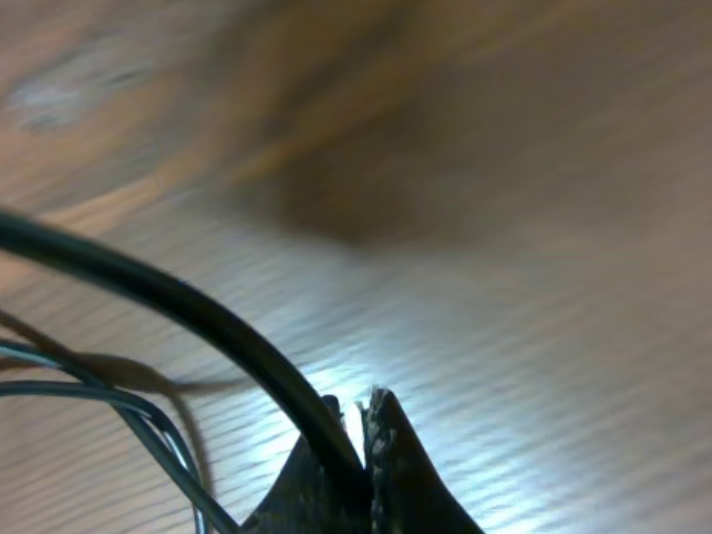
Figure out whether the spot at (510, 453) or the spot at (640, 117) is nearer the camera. the spot at (640, 117)
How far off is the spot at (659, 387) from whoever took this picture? 0.150 m
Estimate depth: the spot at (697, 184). 0.138 m
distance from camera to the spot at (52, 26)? 0.134 m
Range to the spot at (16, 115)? 0.139 m
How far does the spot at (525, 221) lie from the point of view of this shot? 0.141 m
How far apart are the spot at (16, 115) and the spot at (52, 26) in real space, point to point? 0.027 m
